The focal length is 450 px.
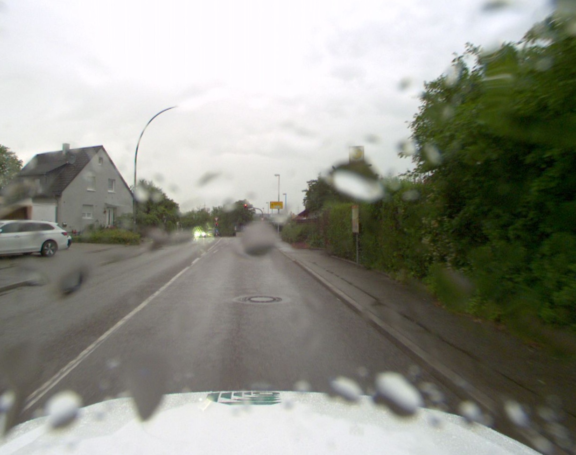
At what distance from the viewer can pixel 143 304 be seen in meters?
8.25

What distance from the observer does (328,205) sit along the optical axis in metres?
20.2

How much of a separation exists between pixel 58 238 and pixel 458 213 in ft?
52.1

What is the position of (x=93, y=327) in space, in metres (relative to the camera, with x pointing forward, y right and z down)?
(6.33, -2.88, 1.44)

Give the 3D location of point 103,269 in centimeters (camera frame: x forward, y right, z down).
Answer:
(1533, -661, 144)

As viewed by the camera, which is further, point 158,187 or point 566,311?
point 158,187

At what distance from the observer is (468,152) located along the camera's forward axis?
6043 mm

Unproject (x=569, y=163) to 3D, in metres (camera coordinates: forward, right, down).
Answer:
(5.20, 2.93, -0.68)

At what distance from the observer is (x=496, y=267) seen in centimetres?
643

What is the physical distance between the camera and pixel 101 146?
41.0m

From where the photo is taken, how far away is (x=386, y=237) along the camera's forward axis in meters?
11.3

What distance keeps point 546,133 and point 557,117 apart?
174mm

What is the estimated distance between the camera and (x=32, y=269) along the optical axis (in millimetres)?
13673

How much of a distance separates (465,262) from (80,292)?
7954 millimetres

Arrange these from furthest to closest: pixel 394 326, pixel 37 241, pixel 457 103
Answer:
1. pixel 37 241
2. pixel 457 103
3. pixel 394 326

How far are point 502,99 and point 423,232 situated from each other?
3980mm

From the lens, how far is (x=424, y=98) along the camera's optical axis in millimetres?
8393

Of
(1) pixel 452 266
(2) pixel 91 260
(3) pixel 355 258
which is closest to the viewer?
(1) pixel 452 266

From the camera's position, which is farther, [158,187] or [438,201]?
[158,187]

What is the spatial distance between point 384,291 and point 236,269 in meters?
6.62

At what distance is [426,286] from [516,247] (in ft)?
9.94

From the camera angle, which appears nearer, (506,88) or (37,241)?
(506,88)

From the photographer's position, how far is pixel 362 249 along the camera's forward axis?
46.0ft
